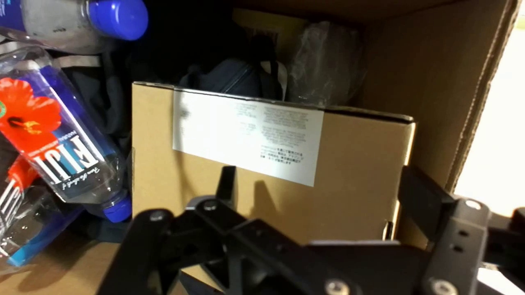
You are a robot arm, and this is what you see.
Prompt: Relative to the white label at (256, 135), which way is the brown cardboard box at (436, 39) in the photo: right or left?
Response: right

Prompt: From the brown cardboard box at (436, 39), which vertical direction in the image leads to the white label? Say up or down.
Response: down

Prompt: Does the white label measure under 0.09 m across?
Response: yes

